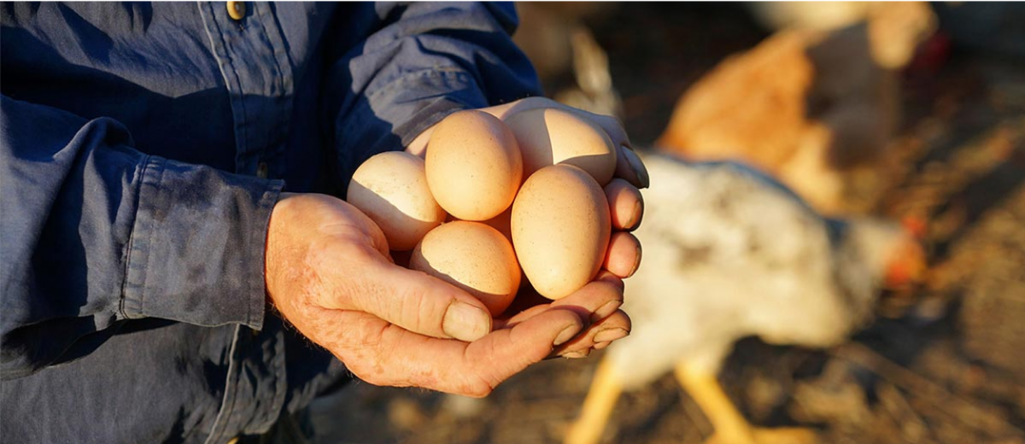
| est. distance the egg at [559, 229] to the point at [152, 287] | 16.5 cm |
| camera range to the egg at [559, 229] | 52.3 cm |
| real distance the point at [145, 346] to the point at [509, 357] | 14.2 cm |
| the point at [145, 346] distance to camera | 49.2 cm |
| range to the point at [152, 287] | 44.5 cm |
